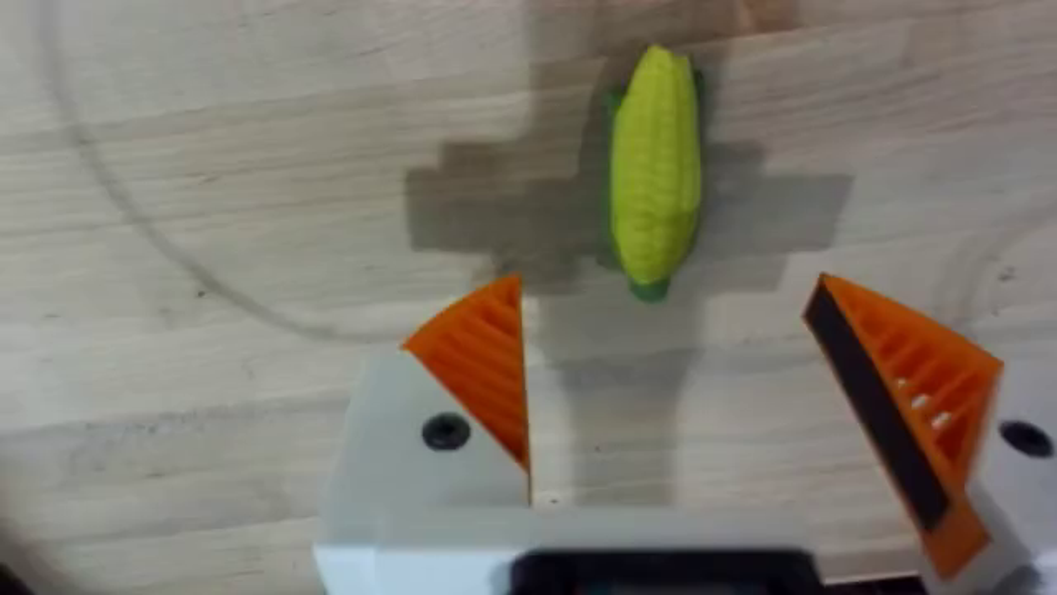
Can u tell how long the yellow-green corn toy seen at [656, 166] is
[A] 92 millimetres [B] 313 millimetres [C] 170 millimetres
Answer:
A
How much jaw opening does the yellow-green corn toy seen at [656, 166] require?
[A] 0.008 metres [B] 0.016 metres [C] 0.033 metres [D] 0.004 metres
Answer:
C
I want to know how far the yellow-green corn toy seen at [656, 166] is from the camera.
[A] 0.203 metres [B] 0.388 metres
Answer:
A
